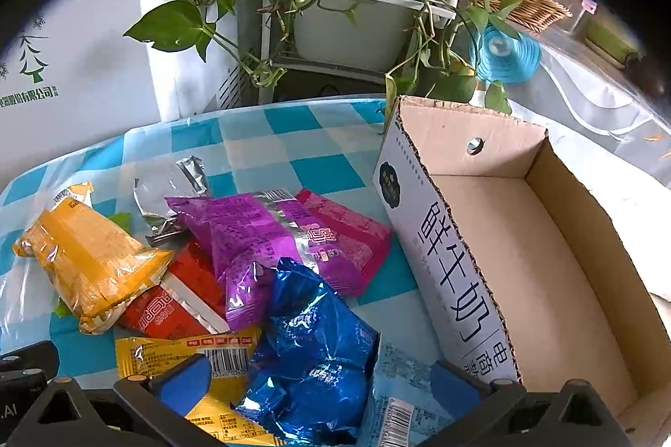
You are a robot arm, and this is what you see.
- Does the crumpled blue bag @ <318, 359> stretch wider than 40mm?
[A] Yes
[B] No
- [A] Yes
- how far away is the purple bag @ <239, 248> from the camera in this shot
[A] 49mm
[B] 94mm
[C] 180mm
[D] 345mm
- [C] 180mm
- Could you work out the distance between the pink packet @ <351, 239> and the crumpled blue bag @ <318, 359>?
[A] 212mm
[B] 34mm
[C] 62mm
[D] 115mm
- [D] 115mm
- Is the silver wrapper farther from the camera than the red packet @ <169, 308>, or is it the other way around?
[A] the silver wrapper
[B] the red packet
- [A] the silver wrapper
- Tell me the distance between the cardboard box @ <541, 248> and the purple bag @ <239, 248>.
[A] 267mm
[B] 1575mm
[C] 872mm
[D] 483mm
- [A] 267mm
